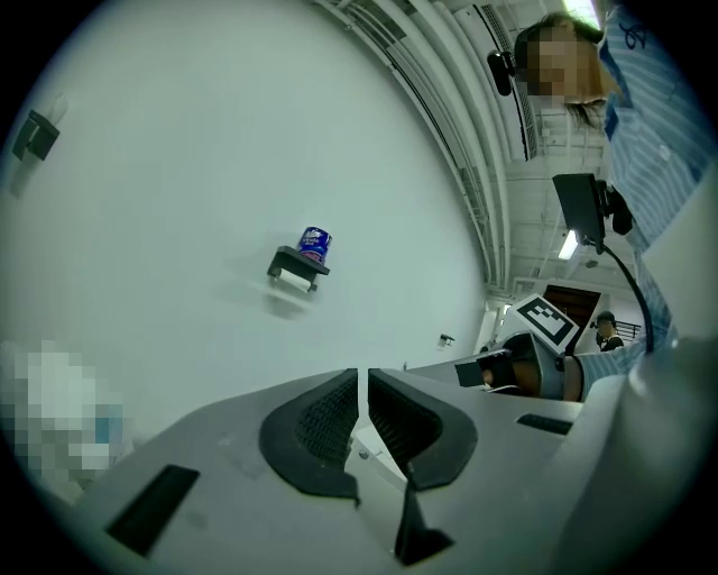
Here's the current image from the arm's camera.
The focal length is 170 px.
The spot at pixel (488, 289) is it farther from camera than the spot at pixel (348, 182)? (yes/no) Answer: yes
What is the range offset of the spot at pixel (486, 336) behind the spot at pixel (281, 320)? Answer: Subtracting the depth of the spot at pixel (281, 320) from that of the spot at pixel (486, 336) gives 3573 mm.
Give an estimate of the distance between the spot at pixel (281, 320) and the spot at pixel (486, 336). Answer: The spot at pixel (281, 320) and the spot at pixel (486, 336) sit about 5425 mm from each other.
